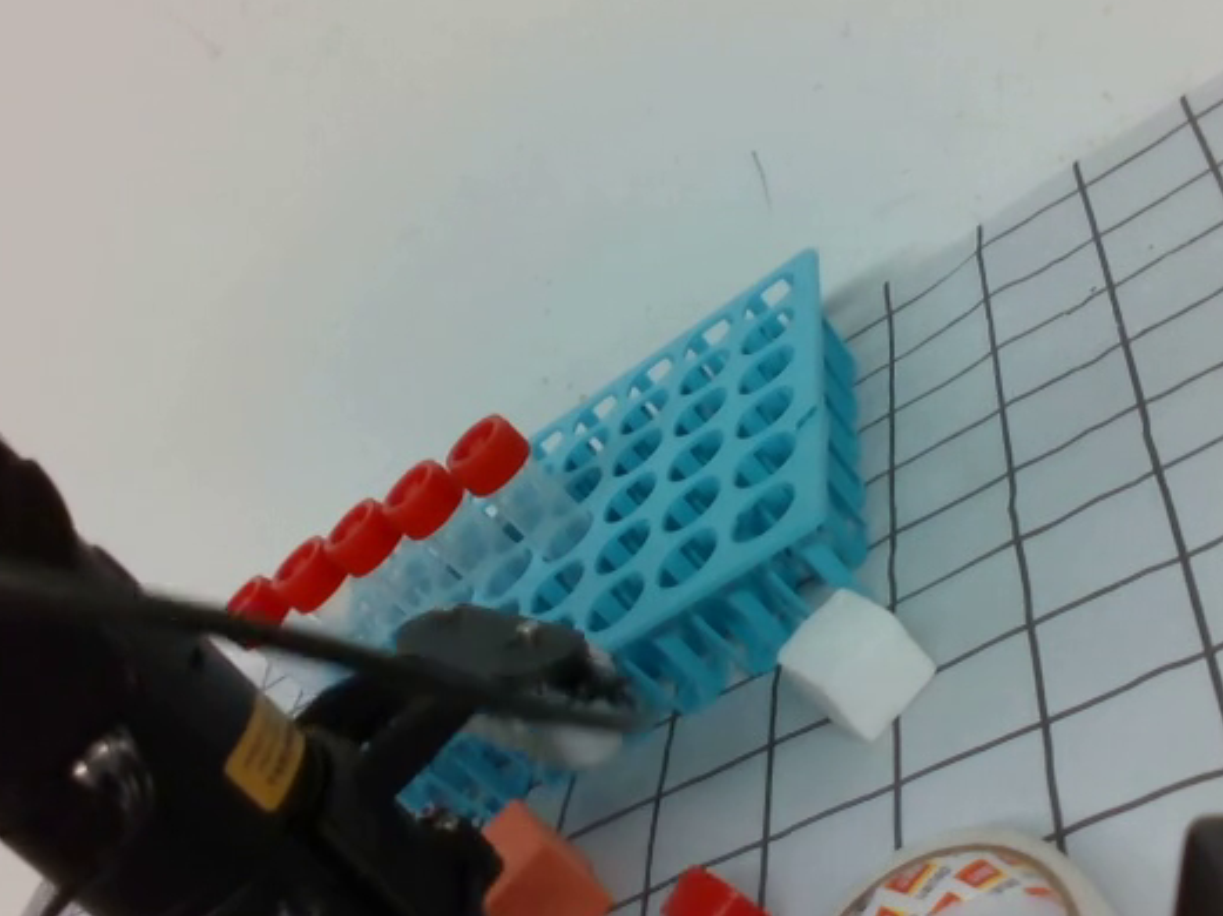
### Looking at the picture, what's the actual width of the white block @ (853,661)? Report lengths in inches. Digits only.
1.4

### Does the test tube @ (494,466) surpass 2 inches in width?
Nope

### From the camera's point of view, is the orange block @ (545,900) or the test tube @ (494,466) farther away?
test tube

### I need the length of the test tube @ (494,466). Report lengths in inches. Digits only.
2.1

